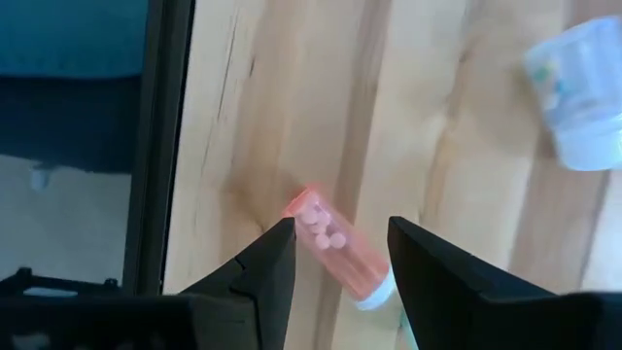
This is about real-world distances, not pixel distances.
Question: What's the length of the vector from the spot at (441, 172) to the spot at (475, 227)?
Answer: about 0.04 m

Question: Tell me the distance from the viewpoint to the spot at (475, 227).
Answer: about 0.17 m

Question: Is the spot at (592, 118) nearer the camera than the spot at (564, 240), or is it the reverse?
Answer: the spot at (592, 118)

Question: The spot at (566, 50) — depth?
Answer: about 0.14 m

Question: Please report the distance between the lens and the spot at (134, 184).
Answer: about 0.16 m

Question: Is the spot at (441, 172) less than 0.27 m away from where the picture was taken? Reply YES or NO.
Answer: YES

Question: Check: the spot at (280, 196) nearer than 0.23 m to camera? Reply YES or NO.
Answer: YES

